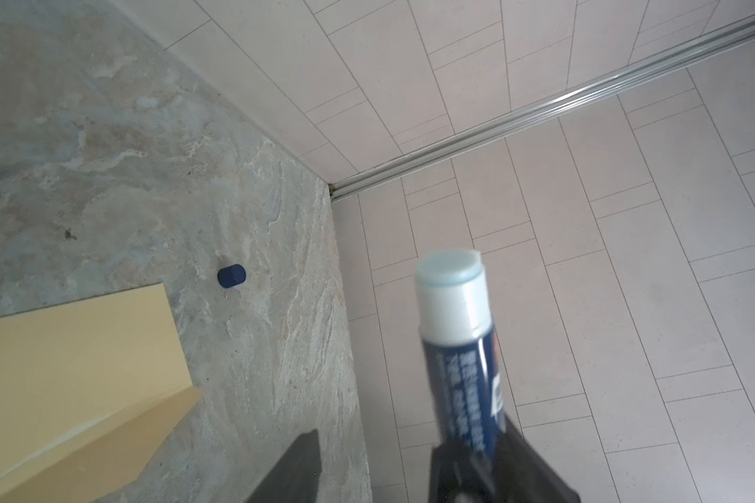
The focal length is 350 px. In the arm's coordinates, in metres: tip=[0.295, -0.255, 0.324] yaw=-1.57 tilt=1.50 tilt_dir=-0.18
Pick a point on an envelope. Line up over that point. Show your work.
Envelope: at (44, 378)
Where the gripper would land: left of the image
Gap right in the image ~ 0.024 m
Gap up in the image ~ 0.118 m
Image right, in the arm's axes = (cos(yaw), sin(yaw)) = (cos(-1.57), sin(-1.57)) = (0.001, -1.000)
Image up, in the arm's axes = (-sin(yaw), cos(yaw)) = (1.000, 0.001)
Move = gap right * image right + gap up * image up = 0.024 * (0.001, -1.000) + 0.118 * (1.000, 0.001) = (0.118, -0.024) m
New position = tip + move = (0.295, -0.255) + (0.118, -0.024) = (0.413, -0.279) m
Distance to move = sqrt(0.118**2 + (-0.024)**2) = 0.120 m
Lined up already (within 0.02 m)? 0.120 >= 0.02, so no
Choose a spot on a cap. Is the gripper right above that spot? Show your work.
Cap: at (230, 274)
Where the gripper would land: left of the image
Gap right in the image ~ 0.105 m
Gap up in the image ~ 0.302 m
Image right, in the arm's axes = (cos(yaw), sin(yaw)) = (cos(-1.57), sin(-1.57)) = (0.001, -1.000)
Image up, in the arm's axes = (-sin(yaw), cos(yaw)) = (1.000, 0.001)
Move = gap right * image right + gap up * image up = 0.105 * (0.001, -1.000) + 0.302 * (1.000, 0.001) = (0.302, -0.105) m
New position = tip + move = (0.295, -0.255) + (0.302, -0.105) = (0.597, -0.360) m
Distance to move = sqrt(0.302**2 + (-0.105)**2) = 0.320 m
Lined up (within 0.02 m)? 0.320 >= 0.02, so no
